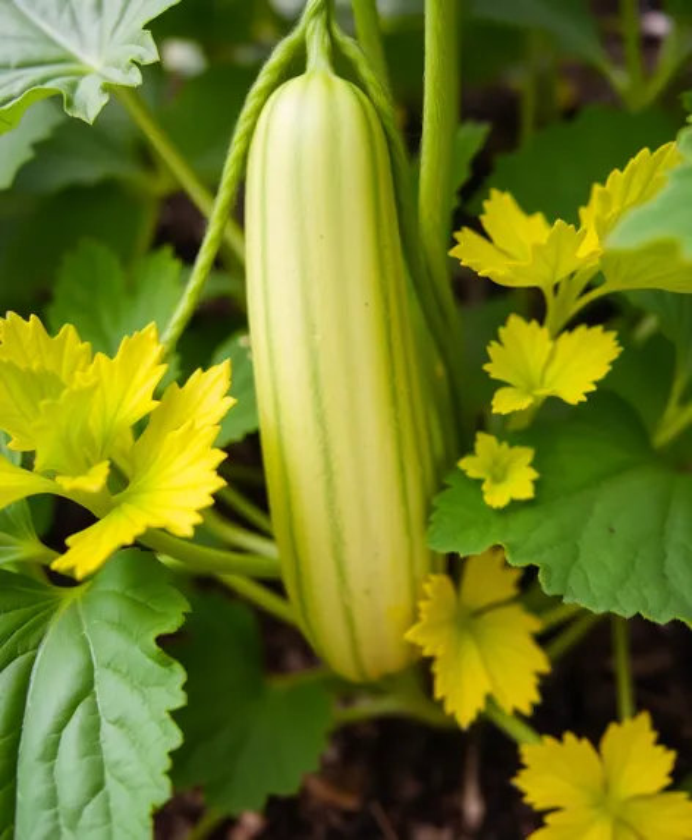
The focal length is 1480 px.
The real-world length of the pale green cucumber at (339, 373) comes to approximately 0.196 m.
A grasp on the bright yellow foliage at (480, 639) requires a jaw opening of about 0.042 m.
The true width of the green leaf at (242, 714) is 0.060 m.
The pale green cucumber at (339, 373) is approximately 0.052 m in width.
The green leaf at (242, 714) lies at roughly 0.609 m from the camera.
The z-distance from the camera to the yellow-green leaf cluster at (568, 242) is 0.455 m.
